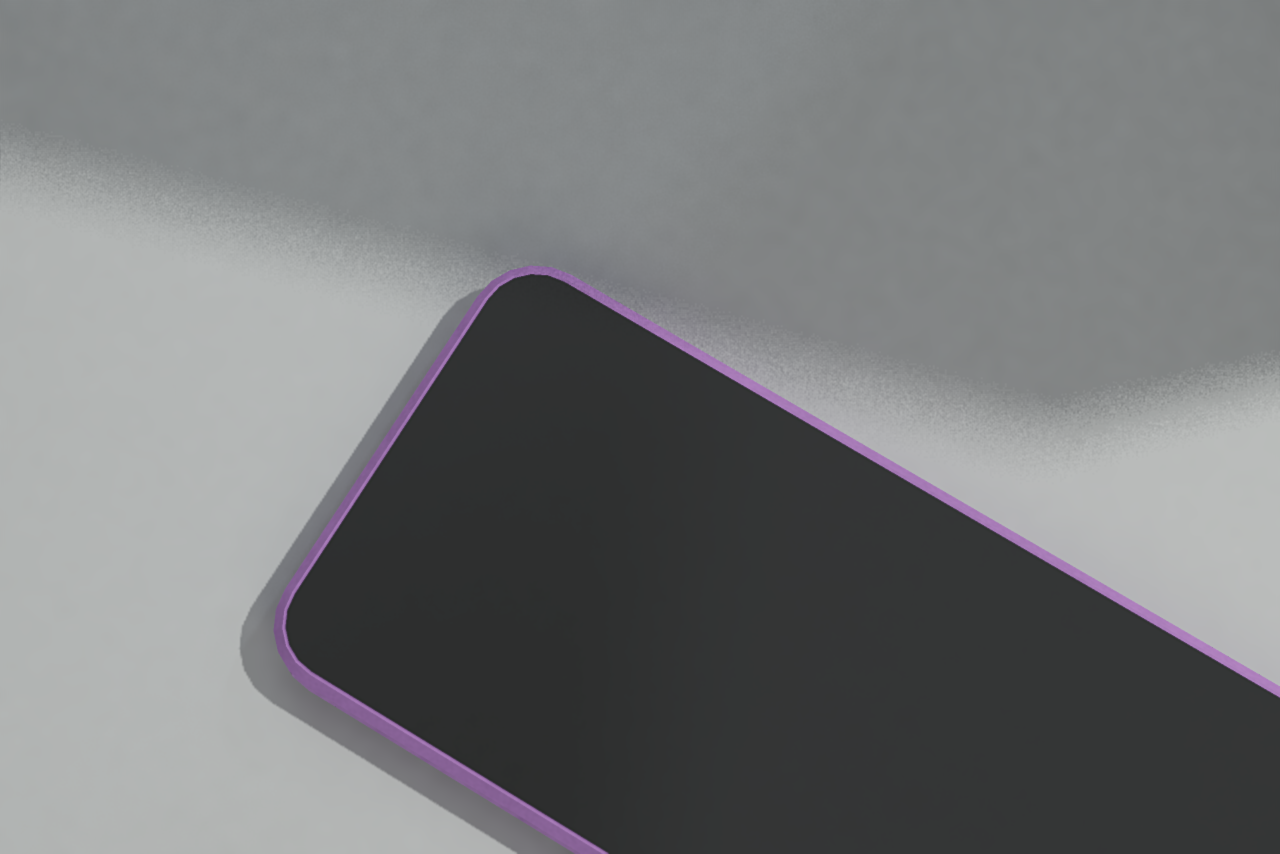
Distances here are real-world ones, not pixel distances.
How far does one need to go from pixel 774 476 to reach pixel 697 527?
0.014 meters

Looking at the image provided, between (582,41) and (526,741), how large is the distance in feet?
0.386

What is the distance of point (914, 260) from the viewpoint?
1.388 feet

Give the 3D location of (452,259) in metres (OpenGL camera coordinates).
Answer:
(-0.030, 0.027, -0.422)

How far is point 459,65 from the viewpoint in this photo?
431 millimetres

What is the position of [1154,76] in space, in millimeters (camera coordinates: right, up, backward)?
(85, 58, -432)

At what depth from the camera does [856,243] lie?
42.4cm

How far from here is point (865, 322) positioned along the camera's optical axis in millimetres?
420

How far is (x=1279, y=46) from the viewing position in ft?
1.425

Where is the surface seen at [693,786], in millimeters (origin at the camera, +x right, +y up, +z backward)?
(8, -54, -391)

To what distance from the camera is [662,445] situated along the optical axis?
15.97 inches

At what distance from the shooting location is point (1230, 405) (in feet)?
1.369

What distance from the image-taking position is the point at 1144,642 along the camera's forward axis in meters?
0.398

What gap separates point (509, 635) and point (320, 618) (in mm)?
29

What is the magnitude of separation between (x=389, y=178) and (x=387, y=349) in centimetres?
2.9

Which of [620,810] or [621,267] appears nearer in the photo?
[620,810]

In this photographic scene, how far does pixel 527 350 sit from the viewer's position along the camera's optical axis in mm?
409

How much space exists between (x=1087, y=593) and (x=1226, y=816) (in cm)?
3.9

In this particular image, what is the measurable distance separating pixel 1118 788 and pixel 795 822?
1.91 inches

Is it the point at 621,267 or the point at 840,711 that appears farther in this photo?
the point at 621,267
